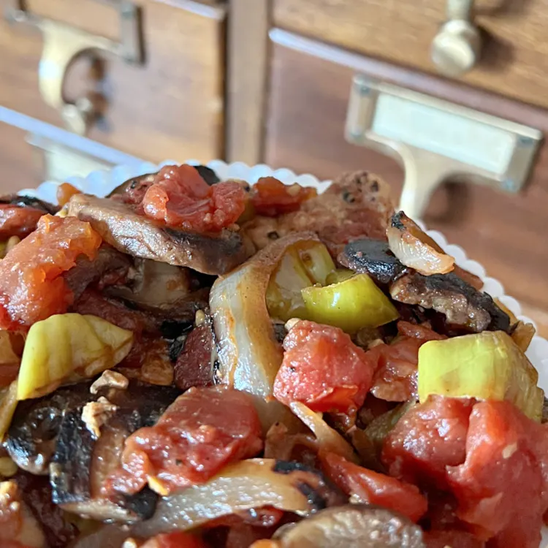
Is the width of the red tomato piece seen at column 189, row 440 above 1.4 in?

no

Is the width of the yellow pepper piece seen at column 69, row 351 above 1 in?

no

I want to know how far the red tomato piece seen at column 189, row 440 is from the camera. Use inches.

Roughly 8.8 in.

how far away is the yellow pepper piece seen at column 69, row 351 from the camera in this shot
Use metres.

Maybe 0.236 m.

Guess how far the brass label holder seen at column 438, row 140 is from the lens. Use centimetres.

That's 36.6 cm.

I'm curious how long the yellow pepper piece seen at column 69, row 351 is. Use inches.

Maybe 1.0 in.

